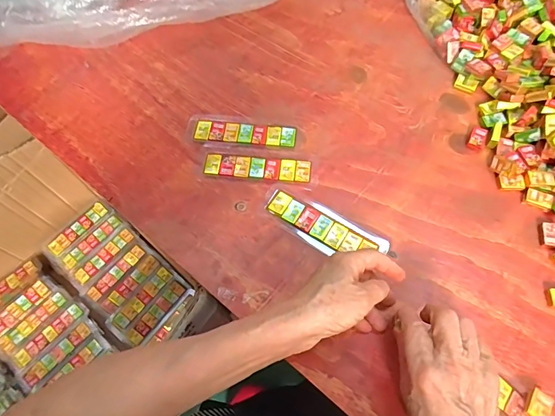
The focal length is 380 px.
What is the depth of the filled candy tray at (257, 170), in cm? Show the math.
Edge pixels: (205, 163), (310, 172)
Actual span ≈ 12.0 cm
Span in the image = √((310 - 205)² + (172 - 163)²) = 105 px
Depth = focal length × actual span / span in the image = 380 × 12.0 / 105 = 43.4 cm
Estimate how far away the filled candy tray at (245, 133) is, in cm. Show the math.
Edge pixels: (194, 129), (296, 137)
Actual span ≈ 12.2 cm
Span in the image = √((296 - 194)² + (137 - 129)²) = 102 px
Depth = focal length × actual span / span in the image = 380 × 12.2 / 102 = 45.5 cm
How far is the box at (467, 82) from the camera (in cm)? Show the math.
Edge pixels: (455, 79), (477, 87)
Actual span ≈ 2.9 cm
Span in the image = √((477 - 455)² + (87 - 79)²) = 23 px
Depth = focal length × actual span / span in the image = 380 × 2.9 / 23 = 47.9 cm
